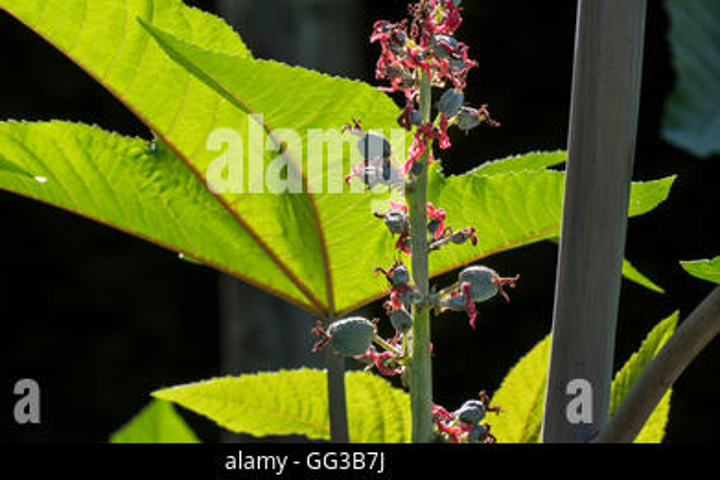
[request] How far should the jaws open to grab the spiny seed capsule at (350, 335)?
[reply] 1.2 cm
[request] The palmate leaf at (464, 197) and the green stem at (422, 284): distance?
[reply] 11.8 cm
